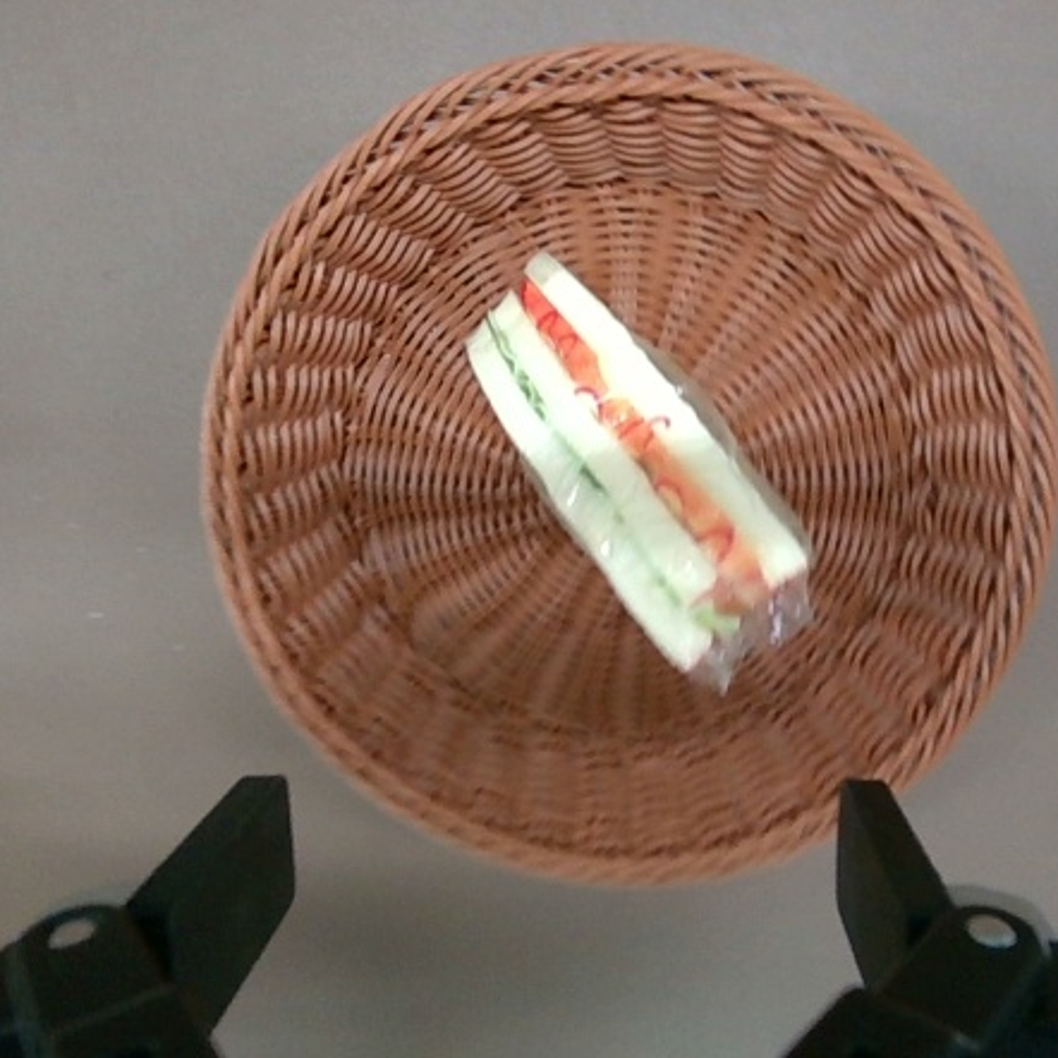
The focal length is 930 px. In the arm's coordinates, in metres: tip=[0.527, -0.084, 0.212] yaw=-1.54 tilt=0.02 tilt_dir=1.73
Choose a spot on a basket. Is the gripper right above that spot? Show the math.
Basket: at (420, 609)
Spot straight below the gripper: (617, 536)
Gap right in the image ≈ -0.079 m
Gap up in the image ≈ -0.028 m
Image right, in the arm's axes = (cos(yaw), sin(yaw)) = (cos(-1.54), sin(-1.54)) = (0.031, -1.000)
Image up, in the arm's axes = (-sin(yaw), cos(yaw)) = (1.000, 0.031)
Move = gap right · image right + gap up · image up = -0.079 · (0.031, -1.000) + (-0.028) · (1.000, 0.031) = (-0.030, 0.078) m
Goal = tip + move = (0.527, -0.084) + (-0.030, 0.078) = (0.497, -0.006) m
Distance to move = √((-0.030)² + 0.078²) = 0.084 m
Lined up (within 0.02 m)? 0.084 ≥ 0.02, so no
